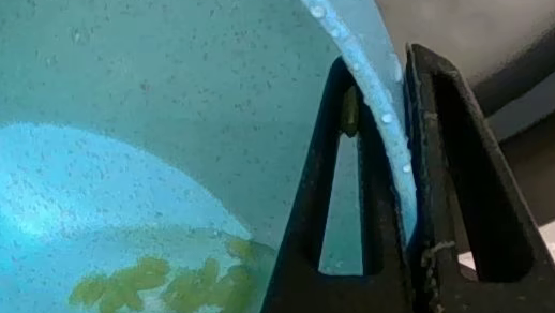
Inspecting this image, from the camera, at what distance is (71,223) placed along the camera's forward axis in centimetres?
18.9

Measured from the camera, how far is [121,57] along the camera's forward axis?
176mm

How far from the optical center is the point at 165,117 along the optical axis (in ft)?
0.597

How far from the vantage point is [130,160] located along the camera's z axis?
189 millimetres

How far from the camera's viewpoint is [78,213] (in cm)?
18.9

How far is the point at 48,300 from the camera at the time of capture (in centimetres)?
17.9

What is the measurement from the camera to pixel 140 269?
0.185 metres

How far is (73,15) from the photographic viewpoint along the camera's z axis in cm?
17.0

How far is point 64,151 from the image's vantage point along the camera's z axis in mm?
187
